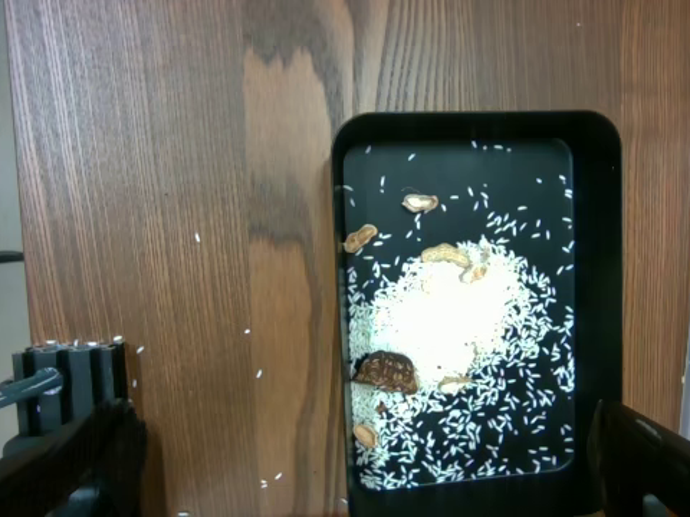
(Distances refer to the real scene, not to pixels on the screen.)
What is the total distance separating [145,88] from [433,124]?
0.621 feet

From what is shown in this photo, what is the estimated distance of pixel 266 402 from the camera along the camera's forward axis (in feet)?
1.078

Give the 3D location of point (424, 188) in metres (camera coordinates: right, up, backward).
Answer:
(0.056, 0.048, -0.322)

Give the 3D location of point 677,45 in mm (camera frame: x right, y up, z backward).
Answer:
(248, 159, -332)

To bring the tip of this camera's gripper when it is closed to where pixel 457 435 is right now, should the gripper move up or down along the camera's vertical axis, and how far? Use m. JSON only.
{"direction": "down", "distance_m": 0.096}

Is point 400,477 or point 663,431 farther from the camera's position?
point 400,477

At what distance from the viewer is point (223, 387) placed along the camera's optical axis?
326 millimetres

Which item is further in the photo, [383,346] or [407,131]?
[383,346]

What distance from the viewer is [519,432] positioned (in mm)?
339

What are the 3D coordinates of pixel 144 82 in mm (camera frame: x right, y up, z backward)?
(-131, 115, -310)

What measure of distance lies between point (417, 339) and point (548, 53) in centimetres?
22.5

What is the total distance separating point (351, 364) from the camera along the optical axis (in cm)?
32.7

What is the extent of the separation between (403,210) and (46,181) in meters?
0.235

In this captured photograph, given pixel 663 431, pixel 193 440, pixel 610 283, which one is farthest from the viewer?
pixel 193 440

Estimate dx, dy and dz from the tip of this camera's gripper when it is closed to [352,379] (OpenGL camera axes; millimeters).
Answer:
(2, -51, -232)

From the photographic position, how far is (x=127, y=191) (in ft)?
1.030

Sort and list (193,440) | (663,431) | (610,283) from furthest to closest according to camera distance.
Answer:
(193,440) → (610,283) → (663,431)

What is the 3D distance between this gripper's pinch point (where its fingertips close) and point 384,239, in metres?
0.234

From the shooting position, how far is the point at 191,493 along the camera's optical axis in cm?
32.9

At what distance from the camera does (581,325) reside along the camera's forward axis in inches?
13.02

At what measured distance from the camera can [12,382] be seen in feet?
0.972

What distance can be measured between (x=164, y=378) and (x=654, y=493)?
12.08 inches

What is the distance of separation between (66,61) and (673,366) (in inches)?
19.09

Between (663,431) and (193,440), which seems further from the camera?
(193,440)

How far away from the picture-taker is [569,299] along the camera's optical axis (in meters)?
0.335

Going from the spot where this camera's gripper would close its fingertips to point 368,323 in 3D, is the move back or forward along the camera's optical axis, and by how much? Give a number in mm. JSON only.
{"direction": "forward", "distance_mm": 230}

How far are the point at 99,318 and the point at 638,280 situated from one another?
388 millimetres
